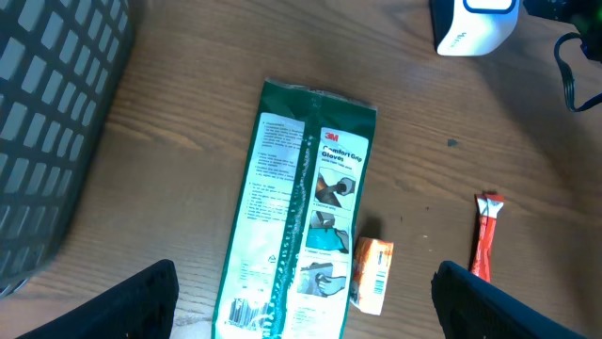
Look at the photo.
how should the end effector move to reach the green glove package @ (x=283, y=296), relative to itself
0.020 m to the left, 0.180 m down and 0.152 m forward.
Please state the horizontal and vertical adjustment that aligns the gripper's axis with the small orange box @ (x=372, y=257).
0.074 m to the right and 0.152 m down.
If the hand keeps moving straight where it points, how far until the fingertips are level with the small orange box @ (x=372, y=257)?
0.177 m.
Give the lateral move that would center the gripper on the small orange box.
0.074 m to the right.
